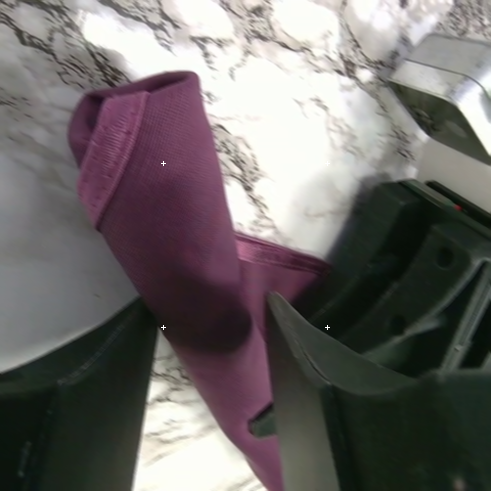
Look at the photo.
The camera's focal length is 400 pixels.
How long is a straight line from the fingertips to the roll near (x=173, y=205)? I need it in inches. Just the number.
2.1
